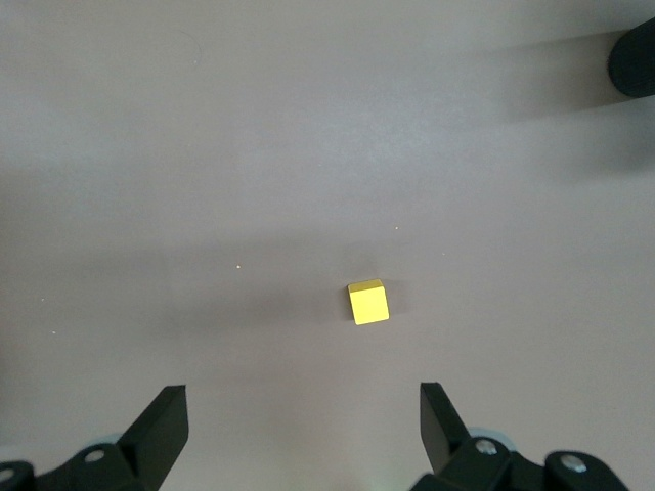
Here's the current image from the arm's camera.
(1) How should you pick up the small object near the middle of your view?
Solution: Grip it gently by opposite sides.
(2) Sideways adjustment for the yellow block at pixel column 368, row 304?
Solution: About 70 mm to the right, I think.
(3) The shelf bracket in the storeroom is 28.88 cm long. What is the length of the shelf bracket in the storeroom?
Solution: The shelf bracket is 28.88 cm long.
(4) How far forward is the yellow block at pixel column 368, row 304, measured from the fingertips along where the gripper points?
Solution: Still 396 mm.
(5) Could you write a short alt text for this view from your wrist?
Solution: A yellow block rests on a grey surface in front of a black two-fingered gripper.
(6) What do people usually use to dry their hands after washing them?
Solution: A towel
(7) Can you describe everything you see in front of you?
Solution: I see a small yellow block sitting on a plain grey surface with a few tiny pale specks on it. Two black gripper fingers reach in from the bottom corners. A dark, rounded object is partly visible at the top right, and soft shadows fall across the surface.
